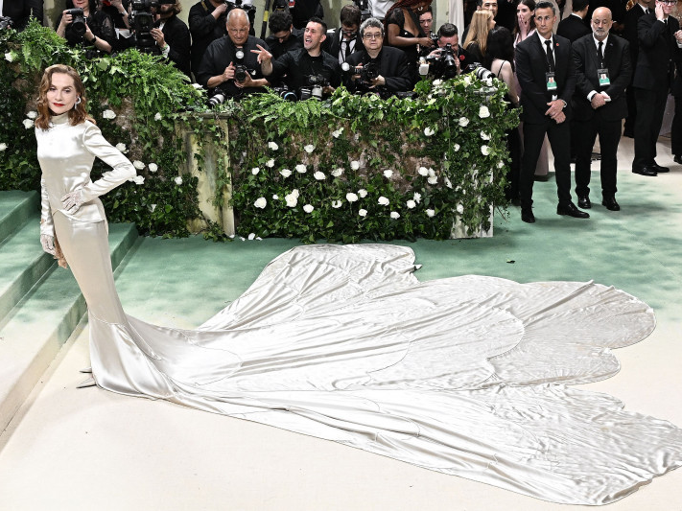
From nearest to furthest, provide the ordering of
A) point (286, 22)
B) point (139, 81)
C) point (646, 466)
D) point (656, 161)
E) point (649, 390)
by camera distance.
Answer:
point (646, 466), point (649, 390), point (139, 81), point (286, 22), point (656, 161)

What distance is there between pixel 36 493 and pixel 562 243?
17.3 feet

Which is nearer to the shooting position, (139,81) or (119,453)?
(119,453)

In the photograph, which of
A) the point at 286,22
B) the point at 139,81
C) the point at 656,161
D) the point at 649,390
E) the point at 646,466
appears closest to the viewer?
the point at 646,466

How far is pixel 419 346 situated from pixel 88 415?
2.02 m

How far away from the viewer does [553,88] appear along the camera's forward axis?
8860 millimetres

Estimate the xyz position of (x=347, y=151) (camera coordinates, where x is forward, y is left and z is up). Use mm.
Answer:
(8164, -58, 897)

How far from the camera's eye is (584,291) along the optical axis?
6837mm

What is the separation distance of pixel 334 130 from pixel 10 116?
2759 millimetres

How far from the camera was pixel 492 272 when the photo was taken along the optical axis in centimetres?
752

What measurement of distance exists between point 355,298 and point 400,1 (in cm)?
467

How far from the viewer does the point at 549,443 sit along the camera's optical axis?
468 cm

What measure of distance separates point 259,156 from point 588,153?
3.37m

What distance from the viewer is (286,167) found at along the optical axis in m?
8.18

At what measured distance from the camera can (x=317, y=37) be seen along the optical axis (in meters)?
8.97

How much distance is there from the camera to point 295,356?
564 centimetres

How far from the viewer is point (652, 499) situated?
14.1ft

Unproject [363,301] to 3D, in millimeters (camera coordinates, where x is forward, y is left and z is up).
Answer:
(6613, -155, -323)

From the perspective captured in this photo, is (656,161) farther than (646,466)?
Yes

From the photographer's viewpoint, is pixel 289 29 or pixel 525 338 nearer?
pixel 525 338

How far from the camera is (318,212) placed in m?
8.15

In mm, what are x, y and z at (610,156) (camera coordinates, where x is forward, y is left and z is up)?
(9303, -2662, 976)

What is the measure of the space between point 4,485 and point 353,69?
18.0 feet
